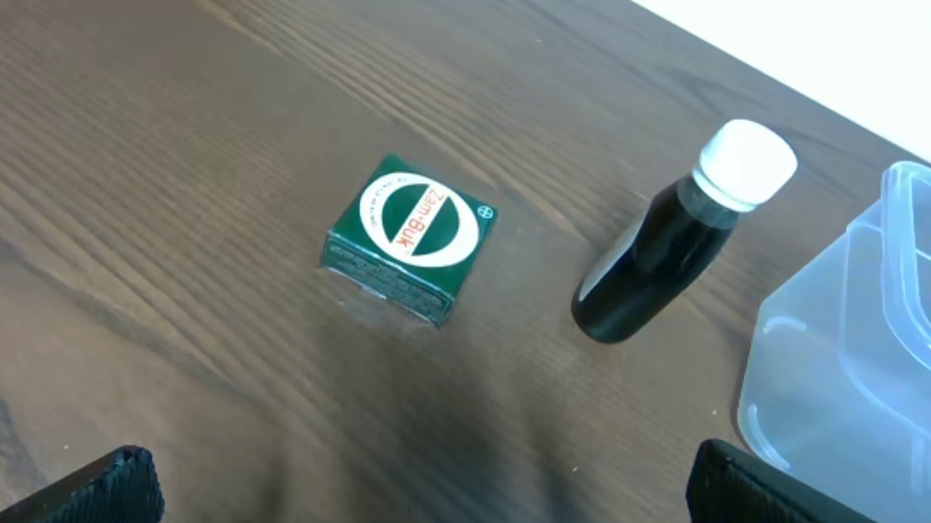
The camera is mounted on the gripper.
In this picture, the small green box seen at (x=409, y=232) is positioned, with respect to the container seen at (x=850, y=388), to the left.
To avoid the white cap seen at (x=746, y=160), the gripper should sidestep left.
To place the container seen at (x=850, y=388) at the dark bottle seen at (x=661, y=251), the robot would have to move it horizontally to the left in the image.
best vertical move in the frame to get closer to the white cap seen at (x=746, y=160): up
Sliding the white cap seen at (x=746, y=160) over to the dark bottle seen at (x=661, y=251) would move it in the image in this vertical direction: down.
